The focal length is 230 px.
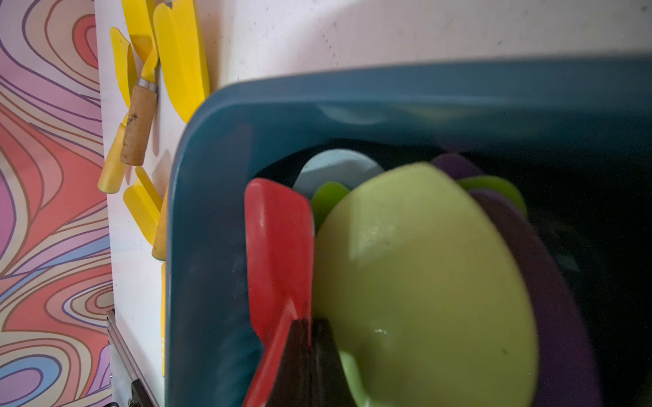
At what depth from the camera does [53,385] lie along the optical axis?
1.580 feet

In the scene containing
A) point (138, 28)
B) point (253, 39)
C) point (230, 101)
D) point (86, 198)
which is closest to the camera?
point (230, 101)

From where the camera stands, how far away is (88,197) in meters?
0.48

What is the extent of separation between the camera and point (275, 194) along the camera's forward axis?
9.5 cm

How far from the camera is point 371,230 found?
7.5 centimetres

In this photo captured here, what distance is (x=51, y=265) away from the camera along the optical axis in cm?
45.1

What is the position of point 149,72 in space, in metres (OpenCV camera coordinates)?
(-0.183, -0.134, 0.251)

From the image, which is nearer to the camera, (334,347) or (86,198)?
(334,347)

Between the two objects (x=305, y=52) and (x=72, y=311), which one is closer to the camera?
(x=305, y=52)

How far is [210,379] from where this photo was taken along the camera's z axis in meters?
0.14

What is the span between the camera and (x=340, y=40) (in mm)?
117

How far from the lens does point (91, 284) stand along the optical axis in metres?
0.50

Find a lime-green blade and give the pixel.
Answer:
(423, 274)

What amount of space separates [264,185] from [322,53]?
78mm

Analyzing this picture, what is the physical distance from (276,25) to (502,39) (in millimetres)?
120

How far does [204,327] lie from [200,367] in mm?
24

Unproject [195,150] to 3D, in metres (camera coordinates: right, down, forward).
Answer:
(-0.046, -0.019, 0.087)

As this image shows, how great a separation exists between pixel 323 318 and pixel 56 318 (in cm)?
68.1
